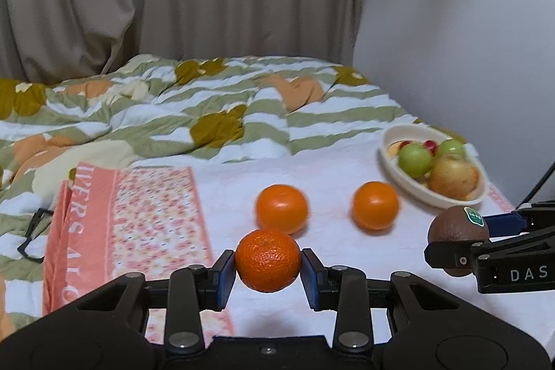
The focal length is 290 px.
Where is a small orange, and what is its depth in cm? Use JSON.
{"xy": [267, 257], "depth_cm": 13.6}
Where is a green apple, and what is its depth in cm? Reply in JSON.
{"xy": [415, 160], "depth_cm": 36.8}
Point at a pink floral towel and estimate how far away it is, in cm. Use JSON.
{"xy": [117, 222], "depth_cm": 30.7}
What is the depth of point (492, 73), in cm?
69.2
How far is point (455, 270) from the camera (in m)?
0.147
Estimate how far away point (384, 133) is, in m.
0.429
